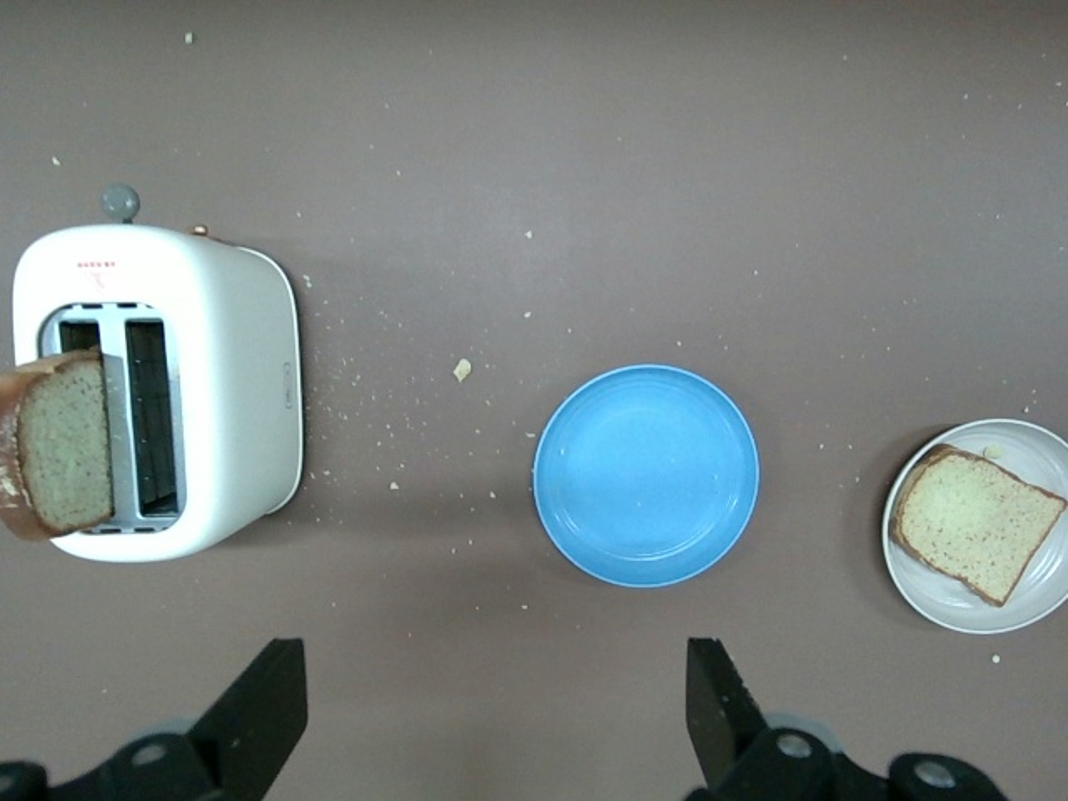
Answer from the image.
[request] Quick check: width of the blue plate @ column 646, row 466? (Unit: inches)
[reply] Approximately 7.8 in.
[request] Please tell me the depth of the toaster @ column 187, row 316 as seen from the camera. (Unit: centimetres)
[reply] 40.9 cm, roughly.
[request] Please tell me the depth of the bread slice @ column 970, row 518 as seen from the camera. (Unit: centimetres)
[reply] I'd say 58.0 cm.
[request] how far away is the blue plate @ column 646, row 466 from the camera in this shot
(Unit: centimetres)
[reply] Around 58.4 cm.
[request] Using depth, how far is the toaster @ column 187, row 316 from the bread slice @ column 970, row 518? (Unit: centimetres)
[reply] About 65.7 cm apart.
